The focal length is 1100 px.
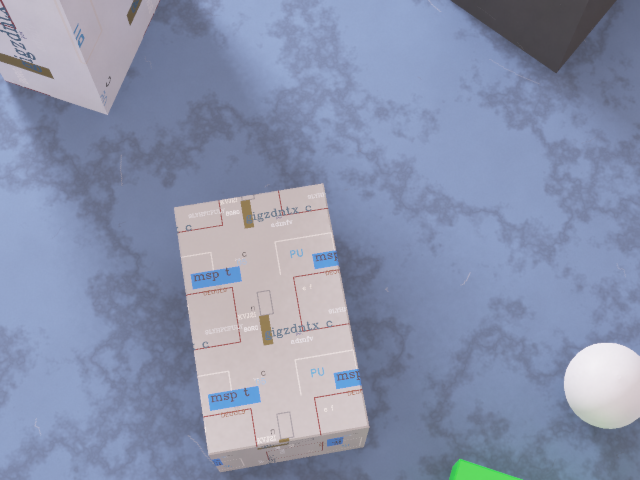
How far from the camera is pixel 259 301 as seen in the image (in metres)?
0.521

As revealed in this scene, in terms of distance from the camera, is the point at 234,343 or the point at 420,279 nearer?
the point at 234,343

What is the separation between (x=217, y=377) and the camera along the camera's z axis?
509 millimetres

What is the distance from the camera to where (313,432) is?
0.501 meters

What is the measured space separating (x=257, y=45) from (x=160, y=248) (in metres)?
0.134

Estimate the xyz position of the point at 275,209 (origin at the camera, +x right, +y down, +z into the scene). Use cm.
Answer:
(-2.2, -1.5, 53.6)

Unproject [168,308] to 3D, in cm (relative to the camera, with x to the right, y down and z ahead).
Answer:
(-8.1, 3.7, 58.7)

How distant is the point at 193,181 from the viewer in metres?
0.610

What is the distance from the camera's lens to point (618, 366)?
1.753 feet

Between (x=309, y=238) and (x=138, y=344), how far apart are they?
0.117 m

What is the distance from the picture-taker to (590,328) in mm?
584

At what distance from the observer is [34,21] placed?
53.8cm

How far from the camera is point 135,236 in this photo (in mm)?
600

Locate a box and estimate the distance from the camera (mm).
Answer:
(270, 328), 517 mm

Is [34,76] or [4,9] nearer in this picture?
[4,9]

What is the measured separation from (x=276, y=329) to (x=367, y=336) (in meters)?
0.080

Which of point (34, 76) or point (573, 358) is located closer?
point (573, 358)

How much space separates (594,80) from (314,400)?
0.262 metres
